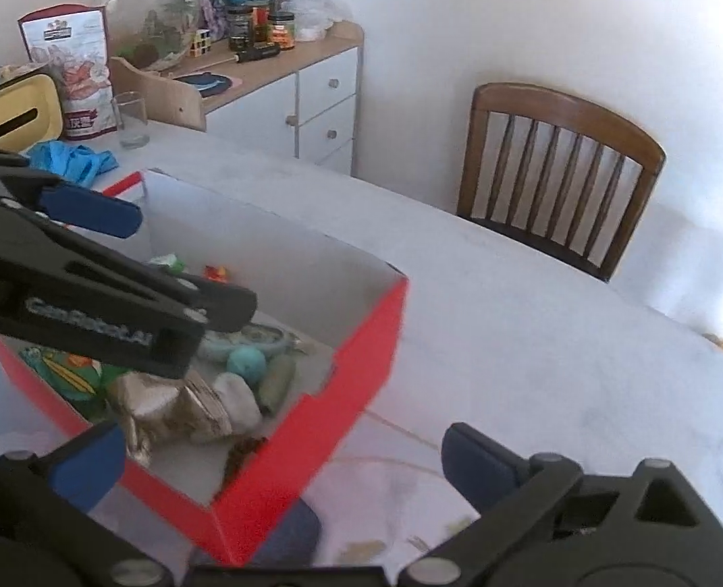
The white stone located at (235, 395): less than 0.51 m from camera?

yes

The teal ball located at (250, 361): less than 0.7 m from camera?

yes

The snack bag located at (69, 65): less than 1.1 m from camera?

yes

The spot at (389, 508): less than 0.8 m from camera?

yes

